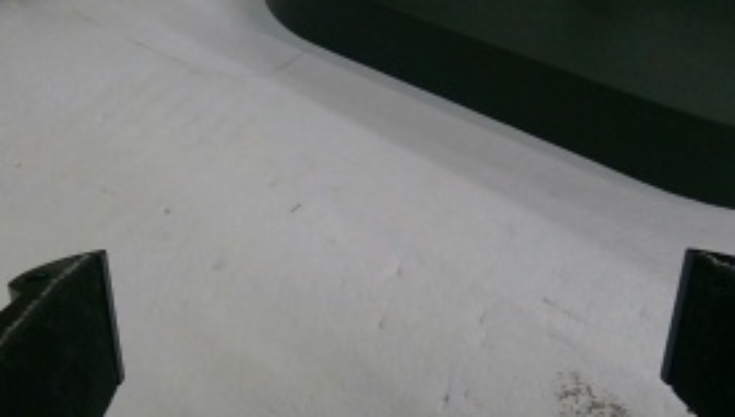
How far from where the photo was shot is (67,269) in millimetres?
78

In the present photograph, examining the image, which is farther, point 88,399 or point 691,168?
point 691,168

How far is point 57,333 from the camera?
0.07 m

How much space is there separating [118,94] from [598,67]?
7.77 inches

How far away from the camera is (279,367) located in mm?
154

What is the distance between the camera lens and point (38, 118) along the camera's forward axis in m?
0.23

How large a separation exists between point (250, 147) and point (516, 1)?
0.482ft

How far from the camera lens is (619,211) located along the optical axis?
191 millimetres

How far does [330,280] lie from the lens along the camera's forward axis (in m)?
0.17

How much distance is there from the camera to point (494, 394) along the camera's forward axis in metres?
0.15

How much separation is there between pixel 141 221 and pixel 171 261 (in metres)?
0.02

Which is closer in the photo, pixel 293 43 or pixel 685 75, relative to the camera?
pixel 685 75

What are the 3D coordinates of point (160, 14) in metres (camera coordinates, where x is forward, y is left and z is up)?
(0.282, 0.102, 0.095)

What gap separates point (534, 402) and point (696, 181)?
0.306ft

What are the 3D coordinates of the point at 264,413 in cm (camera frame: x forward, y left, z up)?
(14.5, 2.7, -5.3)

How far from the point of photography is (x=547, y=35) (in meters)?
0.26

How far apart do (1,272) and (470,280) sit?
0.15 m

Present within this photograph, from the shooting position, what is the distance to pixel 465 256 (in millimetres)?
179

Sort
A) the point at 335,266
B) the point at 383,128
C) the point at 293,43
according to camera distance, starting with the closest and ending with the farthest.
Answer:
the point at 335,266, the point at 383,128, the point at 293,43

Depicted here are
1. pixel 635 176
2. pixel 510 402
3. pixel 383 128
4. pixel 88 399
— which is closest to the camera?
pixel 88 399

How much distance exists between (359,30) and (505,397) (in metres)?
0.15

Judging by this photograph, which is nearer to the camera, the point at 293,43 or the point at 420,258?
the point at 420,258

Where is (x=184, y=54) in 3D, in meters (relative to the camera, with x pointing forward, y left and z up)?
(0.258, 0.082, 0.069)
